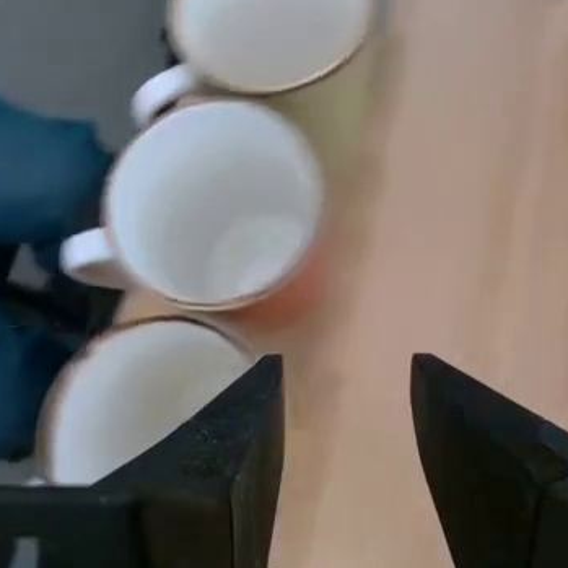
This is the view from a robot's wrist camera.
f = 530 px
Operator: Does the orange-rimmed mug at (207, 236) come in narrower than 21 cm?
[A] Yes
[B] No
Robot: [A]
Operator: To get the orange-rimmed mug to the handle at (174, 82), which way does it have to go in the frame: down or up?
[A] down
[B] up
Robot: [B]
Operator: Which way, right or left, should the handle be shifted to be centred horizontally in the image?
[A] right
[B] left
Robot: [A]
